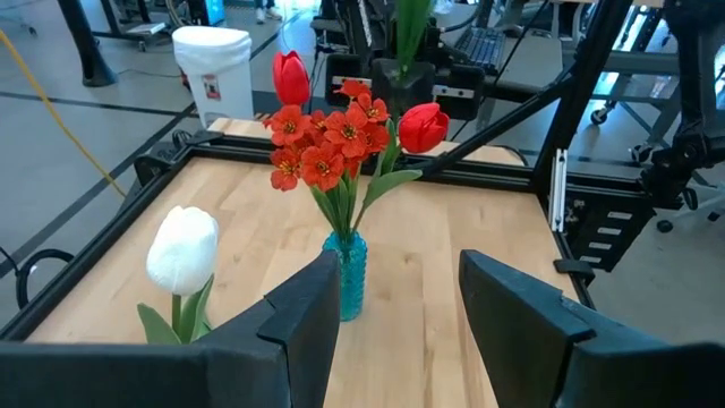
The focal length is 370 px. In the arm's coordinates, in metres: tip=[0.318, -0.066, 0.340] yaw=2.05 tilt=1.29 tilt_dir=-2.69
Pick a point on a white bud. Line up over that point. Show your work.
White bud: pixel (182, 251)
Where the gripper would land: below the picture
Offset right in the picture ≈ -0.096 m
Offset up in the picture ≈ 0.056 m
Picture right, in the arm's axes = (cos(yaw), sin(yaw)) = (cos(2.05), sin(2.05)) = (-0.461, 0.887)
Picture up, in the arm's axes = (-sin(yaw), cos(yaw)) = (-0.887, -0.461)
Move = offset right × picture right + offset up × picture up = -0.096 × (-0.461, 0.887) + 0.056 × (-0.887, -0.461) = (-0.005, -0.111) m
New position = tip + move = (0.318, -0.066) + (-0.005, -0.111) = (0.313, -0.177) m
Distance to move = √((-0.005)² + (-0.111)²) = 0.111 m
Lined up before the move (within 0.02 m)? 0.111 ≥ 0.02, so no
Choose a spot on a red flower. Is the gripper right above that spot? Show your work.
Red flower: pixel (424, 120)
Where the gripper would land: below the picture
Offset right in the picture ≈ 0.037 m
Offset up in the picture ≈ 0.189 m
Picture right, in the arm's axes = (cos(yaw), sin(yaw)) = (cos(2.05), sin(2.05)) = (-0.461, 0.887)
Picture up, in the arm's axes = (-sin(yaw), cos(yaw)) = (-0.887, -0.461)
Move = offset right × picture right + offset up × picture up = 0.037 × (-0.461, 0.887) + 0.189 × (-0.887, -0.461) = (-0.185, -0.054) m
New position = tip + move = (0.318, -0.066) + (-0.185, -0.054) = (0.133, -0.120) m
Distance to move = √((-0.185)² + (-0.054)²) = 0.193 m
Lined up (within 0.02 m)? 0.193 ≥ 0.02, so no
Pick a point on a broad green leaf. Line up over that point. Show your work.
Broad green leaf: pixel (160, 332)
Where the gripper would land: below the picture
Offset right in the picture ≈ -0.107 m
Offset up in the picture ≈ 0.034 m
Picture right, in the arm's axes = (cos(yaw), sin(yaw)) = (cos(2.05), sin(2.05)) = (-0.461, 0.887)
Picture up, in the arm's axes = (-sin(yaw), cos(yaw)) = (-0.887, -0.461)
Move = offset right × picture right + offset up × picture up = -0.107 × (-0.461, 0.887) + 0.034 × (-0.887, -0.461) = (0.019, -0.111) m
New position = tip + move = (0.318, -0.066) + (0.019, -0.111) = (0.337, -0.177) m
Distance to move = √(0.019² + (-0.111)²) = 0.113 m
Lined up before the move (within 0.02 m)? 0.113 ≥ 0.02, so no
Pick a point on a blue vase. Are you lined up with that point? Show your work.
Blue vase: pixel (351, 251)
Where the gripper would land: below the picture
Offset right in the picture ≈ -0.008 m
Offset up in the picture ≈ 0.242 m
Picture right, in the arm's axes = (cos(yaw), sin(yaw)) = (cos(2.05), sin(2.05)) = (-0.461, 0.887)
Picture up, in the arm's axes = (-sin(yaw), cos(yaw)) = (-0.887, -0.461)
Move = offset right × picture right + offset up × picture up = -0.008 × (-0.461, 0.887) + 0.242 × (-0.887, -0.461) = (-0.211, -0.119) m
New position = tip + move = (0.318, -0.066) + (-0.211, -0.119) = (0.107, -0.185) m
Distance to move = √((-0.211)² + (-0.119)²) = 0.242 m
Lined up (within 0.02 m)? 0.242 ≥ 0.02, so no
